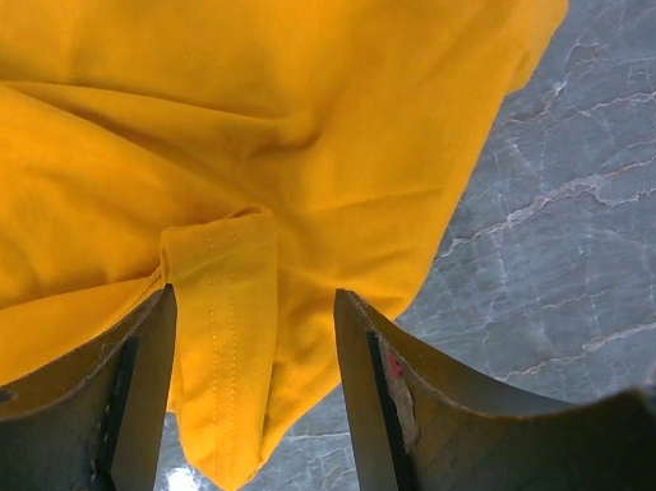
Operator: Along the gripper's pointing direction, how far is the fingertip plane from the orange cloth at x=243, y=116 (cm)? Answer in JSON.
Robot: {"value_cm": 6.7}
